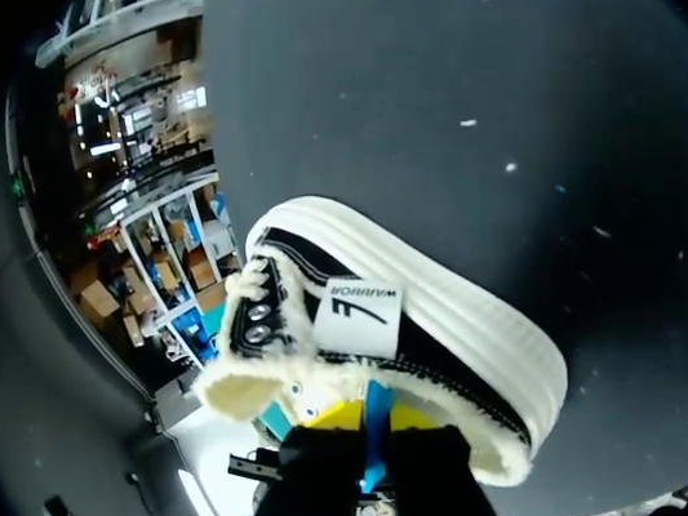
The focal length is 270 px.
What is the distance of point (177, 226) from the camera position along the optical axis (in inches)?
91.93

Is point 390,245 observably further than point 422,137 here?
Yes

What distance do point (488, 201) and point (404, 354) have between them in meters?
0.07

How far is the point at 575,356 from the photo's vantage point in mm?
77

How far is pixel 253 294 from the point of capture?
14.4cm

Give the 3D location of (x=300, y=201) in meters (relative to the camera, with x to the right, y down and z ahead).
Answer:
(-0.033, -0.042, 0.199)

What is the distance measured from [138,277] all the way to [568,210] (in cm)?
308.7

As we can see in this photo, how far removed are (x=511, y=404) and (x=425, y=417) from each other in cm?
3.1

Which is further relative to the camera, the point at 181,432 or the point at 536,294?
the point at 181,432

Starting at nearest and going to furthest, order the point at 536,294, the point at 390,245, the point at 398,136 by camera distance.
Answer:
the point at 536,294, the point at 398,136, the point at 390,245

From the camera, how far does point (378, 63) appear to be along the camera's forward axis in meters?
0.10

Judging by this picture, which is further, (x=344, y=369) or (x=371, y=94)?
(x=371, y=94)

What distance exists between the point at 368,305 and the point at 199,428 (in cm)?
439.0

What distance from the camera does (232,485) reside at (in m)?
2.34

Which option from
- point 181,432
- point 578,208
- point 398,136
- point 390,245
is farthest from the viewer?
point 181,432

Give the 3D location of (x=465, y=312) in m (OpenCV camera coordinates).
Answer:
(0.047, 0.021, 0.097)

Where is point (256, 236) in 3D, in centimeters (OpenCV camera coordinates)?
(-7.0, -1.8, 20.9)

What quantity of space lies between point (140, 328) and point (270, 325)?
3317mm

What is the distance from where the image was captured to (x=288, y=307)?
12.6 cm

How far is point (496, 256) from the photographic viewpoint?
99mm

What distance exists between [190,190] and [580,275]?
2755 mm

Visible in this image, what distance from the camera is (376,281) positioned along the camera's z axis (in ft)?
0.39

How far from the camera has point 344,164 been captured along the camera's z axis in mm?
157
